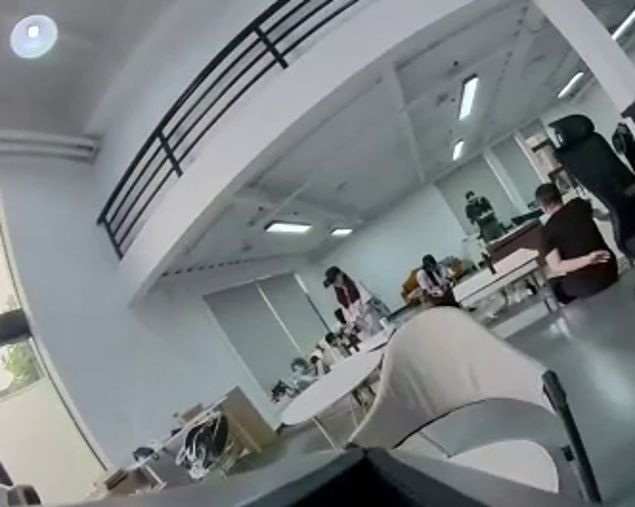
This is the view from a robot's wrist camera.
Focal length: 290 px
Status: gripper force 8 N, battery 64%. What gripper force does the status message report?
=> 8 N
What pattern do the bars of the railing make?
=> Parallel dark stripes
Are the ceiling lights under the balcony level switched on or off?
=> The ceiling lights are switched on.
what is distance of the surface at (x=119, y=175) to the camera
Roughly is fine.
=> 12ft
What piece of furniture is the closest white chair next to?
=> The closest white chair is next to a white table with a rounded top.
